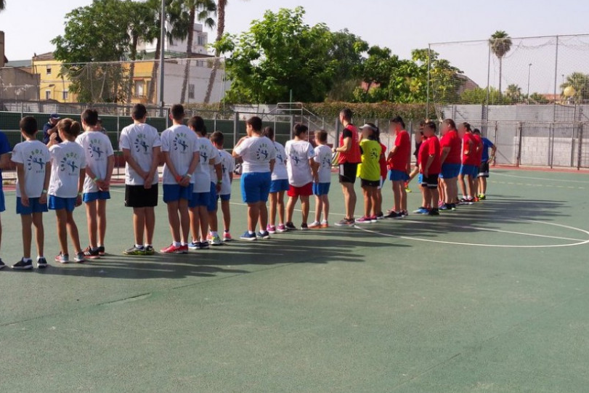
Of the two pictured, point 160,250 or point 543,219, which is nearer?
point 160,250

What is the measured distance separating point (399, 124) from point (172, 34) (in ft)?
157

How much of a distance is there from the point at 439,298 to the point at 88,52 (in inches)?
2232

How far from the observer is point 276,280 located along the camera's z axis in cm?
787

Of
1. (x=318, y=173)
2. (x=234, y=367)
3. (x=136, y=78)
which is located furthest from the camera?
(x=136, y=78)

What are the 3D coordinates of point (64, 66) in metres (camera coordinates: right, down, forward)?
(-11.78, -6.65, 35.22)

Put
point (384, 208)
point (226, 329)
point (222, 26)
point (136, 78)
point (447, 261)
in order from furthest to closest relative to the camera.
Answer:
point (222, 26) > point (136, 78) > point (384, 208) > point (447, 261) > point (226, 329)

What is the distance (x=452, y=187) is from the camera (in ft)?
49.8

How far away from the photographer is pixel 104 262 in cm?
870

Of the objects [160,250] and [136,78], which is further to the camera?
[136,78]

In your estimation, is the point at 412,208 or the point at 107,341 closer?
the point at 107,341

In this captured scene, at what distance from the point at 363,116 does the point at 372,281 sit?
33063 mm

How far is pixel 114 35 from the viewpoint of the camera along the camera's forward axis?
59.0 metres

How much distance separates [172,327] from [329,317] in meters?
1.43

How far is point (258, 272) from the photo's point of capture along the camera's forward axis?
325 inches

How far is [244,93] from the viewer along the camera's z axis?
45.2 meters

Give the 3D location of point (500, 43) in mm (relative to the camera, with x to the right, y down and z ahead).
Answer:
(10436, -7745, 35337)

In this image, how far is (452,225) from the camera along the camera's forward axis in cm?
1270

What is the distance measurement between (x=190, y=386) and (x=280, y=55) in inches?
1622

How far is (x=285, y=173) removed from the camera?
11587 mm

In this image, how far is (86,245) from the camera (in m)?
10.0

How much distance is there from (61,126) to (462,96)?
31260 millimetres

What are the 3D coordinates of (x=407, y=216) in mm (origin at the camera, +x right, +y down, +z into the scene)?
(2289, 396, 14014)
